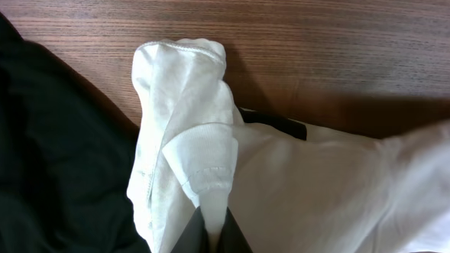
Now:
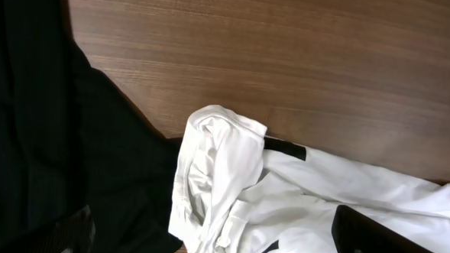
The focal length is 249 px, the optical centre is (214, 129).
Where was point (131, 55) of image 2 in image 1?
[81, 12]
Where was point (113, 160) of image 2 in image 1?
[89, 165]
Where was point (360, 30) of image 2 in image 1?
out of view
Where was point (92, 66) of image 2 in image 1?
[24, 36]
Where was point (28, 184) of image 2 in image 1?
out of view
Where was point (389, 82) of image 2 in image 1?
out of view
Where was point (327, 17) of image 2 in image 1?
out of view
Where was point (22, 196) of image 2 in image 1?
out of view
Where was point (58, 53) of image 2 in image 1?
out of view
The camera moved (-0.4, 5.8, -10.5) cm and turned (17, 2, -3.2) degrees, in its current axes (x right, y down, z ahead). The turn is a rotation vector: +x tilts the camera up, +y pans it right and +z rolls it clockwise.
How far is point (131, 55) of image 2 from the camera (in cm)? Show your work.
Same point in image 1: (81, 12)
Lens distortion: small
Without the rotation = (81, 12) rotated by (-17, -2, 3.2) degrees = (87, 85)
Shift in x = 87 - 131 = -44 px
Pixels from centre = 87 - 214 = -127 px
Depth = (focal length * move right - pixels from centre * move ahead) / shift = (249 * (-0.4) - (-127) * (-10.5)) / (-44) = (-99.6 - 1333.5) / (-44) = -1433.1 / (-44) = 32.6 cm
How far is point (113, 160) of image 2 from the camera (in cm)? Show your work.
Same point in image 1: (89, 165)
Lens distortion: small
Without the rotation = (89, 165) rotated by (-17, -2, 3.2) degrees = (62, 239)
Shift in y = 239 - 160 = 79 px
Pixels from centre = 239 - 129 = 110 px
Depth = (focal length * move down - pixels from centre * move ahead) / shift = (249 * 5.8 - 110 * (-10.5)) / 79 = (1444.2 - (-1155)) / 79 = 2599.2 / 79 = 32.9 cm
